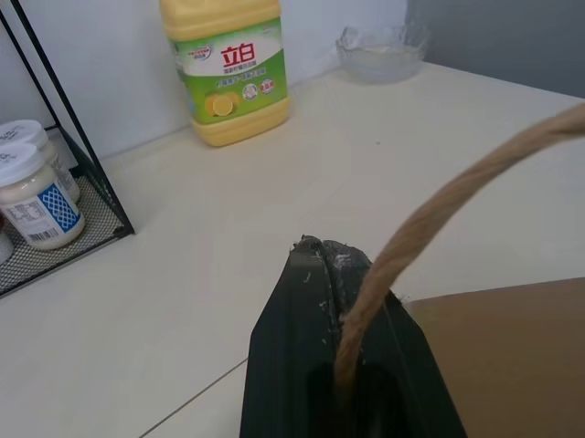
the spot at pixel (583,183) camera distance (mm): 358
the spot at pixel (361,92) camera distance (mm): 584
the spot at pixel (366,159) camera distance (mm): 439
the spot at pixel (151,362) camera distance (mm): 264
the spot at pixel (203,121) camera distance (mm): 462
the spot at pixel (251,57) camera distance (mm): 438
